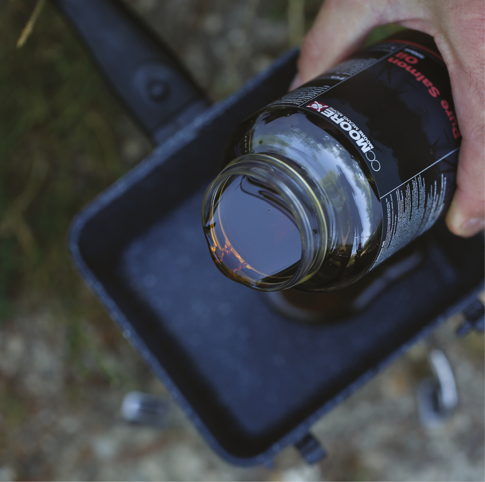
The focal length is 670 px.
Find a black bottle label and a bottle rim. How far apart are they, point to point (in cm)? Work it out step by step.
Black bottle label: pixel (394, 130), depth ≈ 28.3 cm
Bottle rim: pixel (294, 200), depth ≈ 26.5 cm
Difference in the image plane ≈ 5.3 cm
Depth difference = 28.3 - 26.5 = 1.8 cm
Total distance = sqrt(difference in the image plane^2 + depth difference^2) = sqrt(5.3^2 + 1.8^2) = 5.6 cm
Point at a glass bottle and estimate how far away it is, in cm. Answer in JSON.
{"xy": [336, 172], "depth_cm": 27.5}
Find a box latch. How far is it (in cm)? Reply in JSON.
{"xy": [310, 449], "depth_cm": 37.6}
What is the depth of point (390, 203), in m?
0.28
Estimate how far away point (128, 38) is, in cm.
39.8
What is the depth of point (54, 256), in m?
0.52
